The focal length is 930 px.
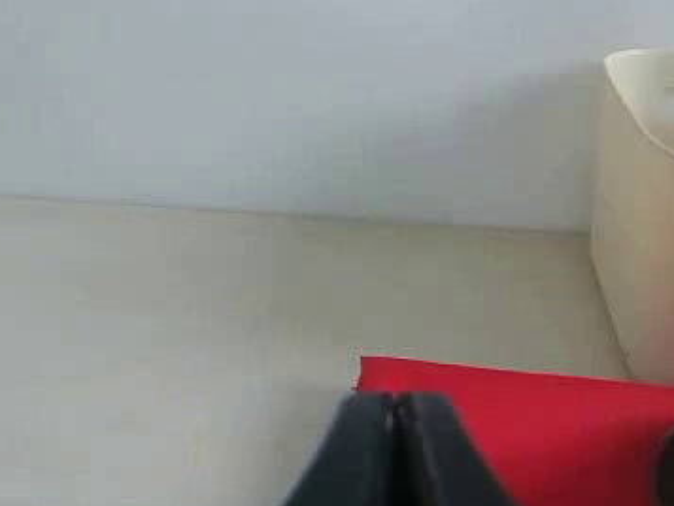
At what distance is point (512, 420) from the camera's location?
446mm

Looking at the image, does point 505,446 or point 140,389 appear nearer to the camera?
point 505,446

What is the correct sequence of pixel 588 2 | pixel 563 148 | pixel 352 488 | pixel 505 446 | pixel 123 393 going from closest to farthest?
pixel 352 488
pixel 505 446
pixel 123 393
pixel 588 2
pixel 563 148

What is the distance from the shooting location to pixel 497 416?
0.449m

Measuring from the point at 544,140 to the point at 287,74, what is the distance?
0.614ft

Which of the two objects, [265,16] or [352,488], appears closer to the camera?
[352,488]

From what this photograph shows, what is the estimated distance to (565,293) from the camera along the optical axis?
0.597m

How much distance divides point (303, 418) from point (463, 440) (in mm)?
385

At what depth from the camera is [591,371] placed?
519 millimetres

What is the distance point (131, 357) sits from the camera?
0.524m

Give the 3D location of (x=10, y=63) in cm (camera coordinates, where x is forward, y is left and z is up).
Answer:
(66.4, 22.8, 13.3)

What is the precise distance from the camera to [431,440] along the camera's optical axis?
0.100 metres

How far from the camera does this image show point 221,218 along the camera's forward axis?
692mm

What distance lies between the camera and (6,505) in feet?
1.380

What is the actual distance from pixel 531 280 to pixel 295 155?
193 mm

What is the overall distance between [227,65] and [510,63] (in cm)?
19.6

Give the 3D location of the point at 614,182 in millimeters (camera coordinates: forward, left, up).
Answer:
(529, -161, 41)

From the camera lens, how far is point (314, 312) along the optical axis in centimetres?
57.1

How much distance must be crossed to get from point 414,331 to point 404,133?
6.66 inches

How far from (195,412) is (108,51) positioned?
292 millimetres

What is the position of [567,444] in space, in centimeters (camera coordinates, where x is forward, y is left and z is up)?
(43.1, -10.7, -8.9)

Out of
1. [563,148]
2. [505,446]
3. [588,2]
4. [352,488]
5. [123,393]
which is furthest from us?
[563,148]
